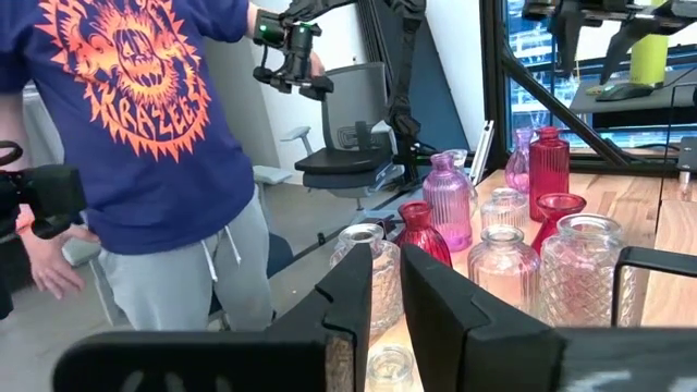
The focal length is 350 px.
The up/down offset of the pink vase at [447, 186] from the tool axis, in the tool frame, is 9.4 cm down.
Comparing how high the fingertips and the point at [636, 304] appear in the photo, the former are higher.
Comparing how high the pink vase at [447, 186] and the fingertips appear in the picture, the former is higher.
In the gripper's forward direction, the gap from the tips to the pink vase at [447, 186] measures 34.1 cm.
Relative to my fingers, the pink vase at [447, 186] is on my right.
